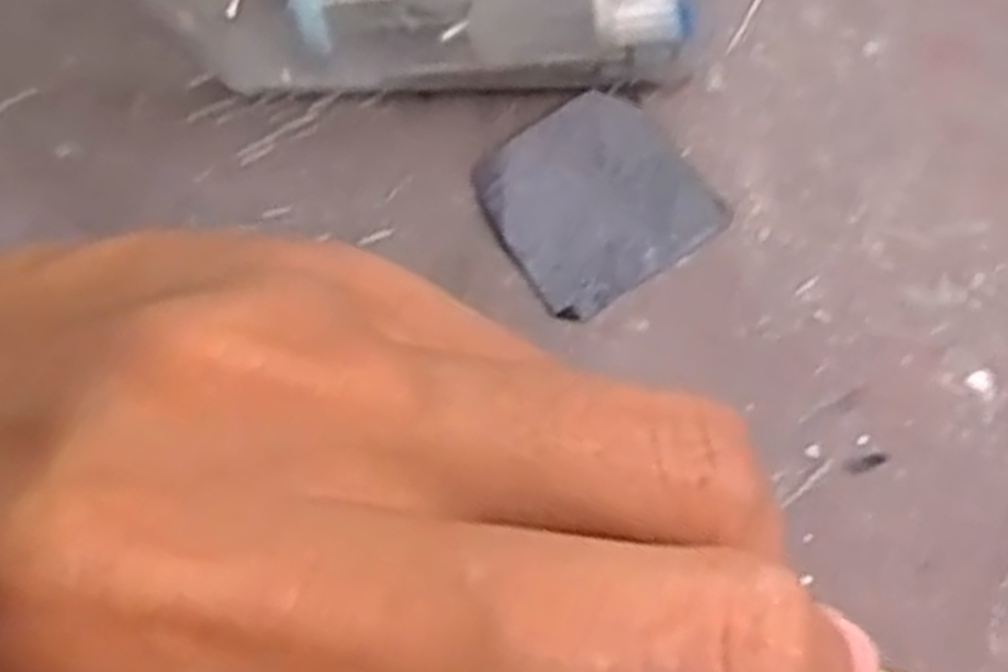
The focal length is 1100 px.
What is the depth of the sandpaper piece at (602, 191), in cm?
18.1
